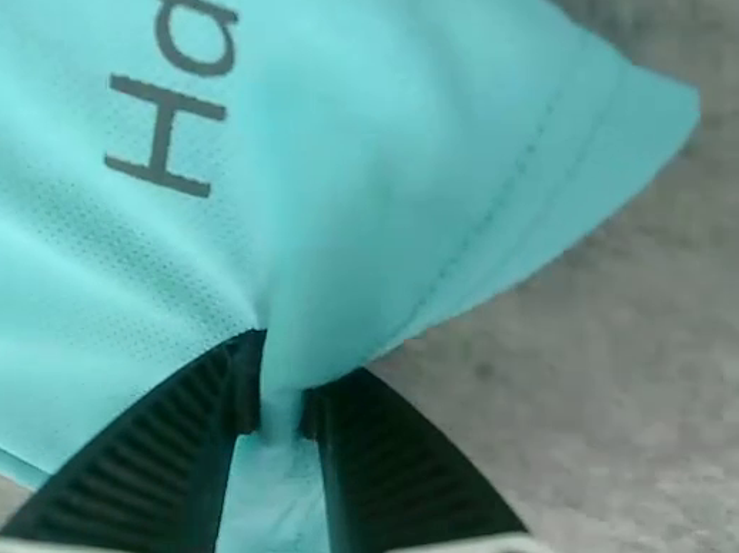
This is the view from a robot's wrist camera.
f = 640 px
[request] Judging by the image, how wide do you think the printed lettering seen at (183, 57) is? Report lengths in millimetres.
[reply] Approximately 14 mm.
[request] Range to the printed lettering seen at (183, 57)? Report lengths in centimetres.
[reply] Approximately 11.1 cm.
